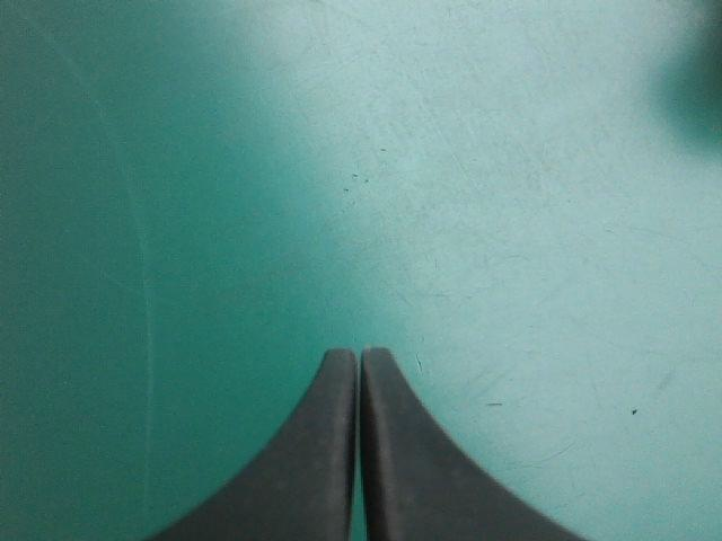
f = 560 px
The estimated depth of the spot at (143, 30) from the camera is 49.4 centimetres.
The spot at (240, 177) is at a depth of 42.5 centimetres.
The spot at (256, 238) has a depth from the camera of 40.5 centimetres.
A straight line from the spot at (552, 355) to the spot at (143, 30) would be 42.6 centimetres long.
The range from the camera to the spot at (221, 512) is 6.3 centimetres.
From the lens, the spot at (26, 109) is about 48.5 centimetres away.
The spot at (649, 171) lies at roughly 37.2 centimetres from the camera.
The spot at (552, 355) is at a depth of 34.4 centimetres.
